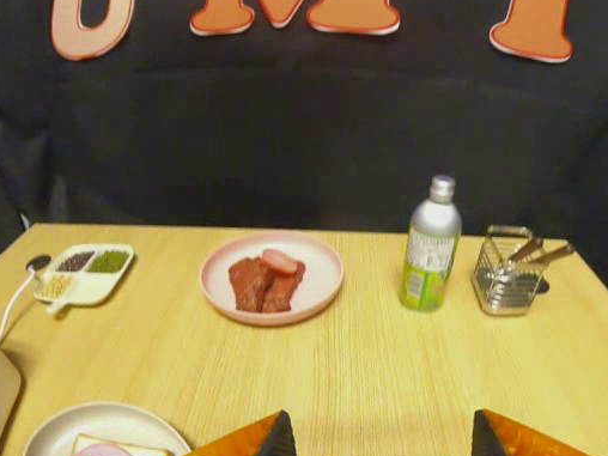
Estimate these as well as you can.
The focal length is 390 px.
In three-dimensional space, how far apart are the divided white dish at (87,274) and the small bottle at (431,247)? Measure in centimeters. Approximately 51.9 centimeters
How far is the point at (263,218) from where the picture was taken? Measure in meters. Approximately 0.789 meters
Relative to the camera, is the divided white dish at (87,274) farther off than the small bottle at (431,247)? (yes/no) Yes
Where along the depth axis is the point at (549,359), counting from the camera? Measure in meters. Approximately 0.364 meters
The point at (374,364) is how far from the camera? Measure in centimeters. Approximately 39.7 centimeters
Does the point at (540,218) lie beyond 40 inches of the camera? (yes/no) No
